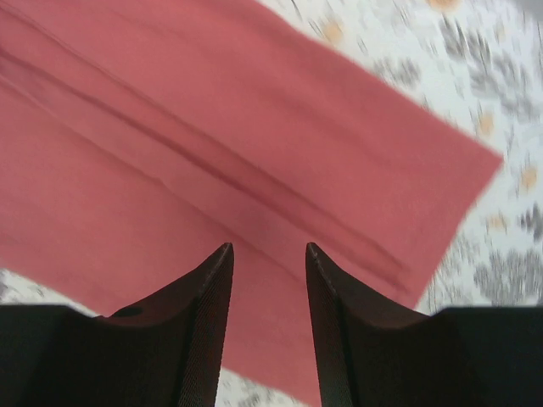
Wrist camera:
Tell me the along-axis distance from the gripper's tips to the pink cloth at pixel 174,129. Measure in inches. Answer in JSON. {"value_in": 4.2}
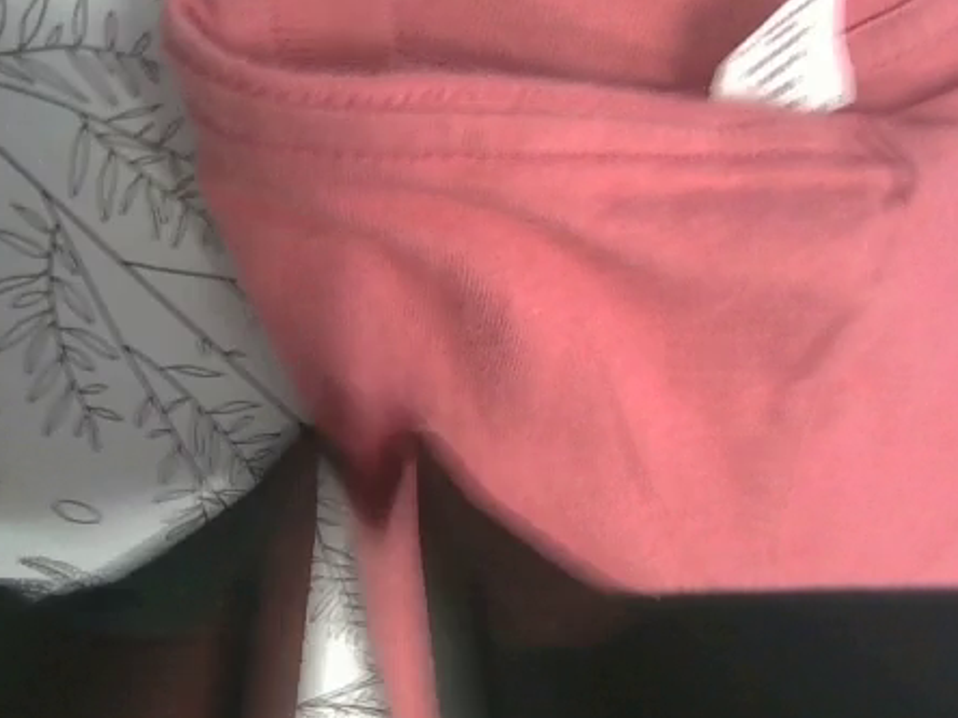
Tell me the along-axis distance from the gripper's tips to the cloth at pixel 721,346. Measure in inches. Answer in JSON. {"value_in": 1.0}
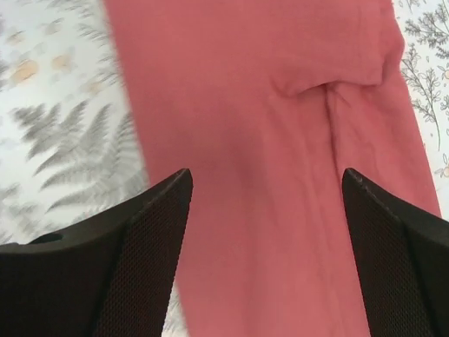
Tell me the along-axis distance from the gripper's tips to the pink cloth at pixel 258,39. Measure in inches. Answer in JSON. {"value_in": 6.8}
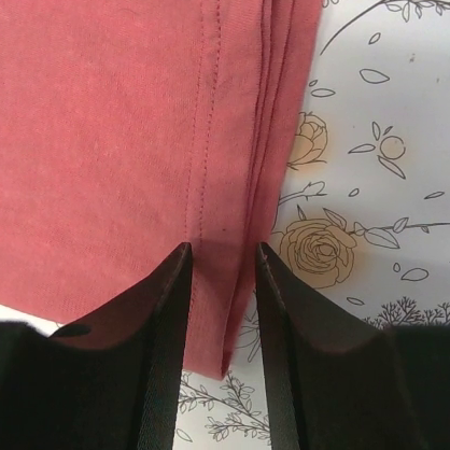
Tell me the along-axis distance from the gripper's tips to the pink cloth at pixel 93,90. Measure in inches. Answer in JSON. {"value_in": 1.8}
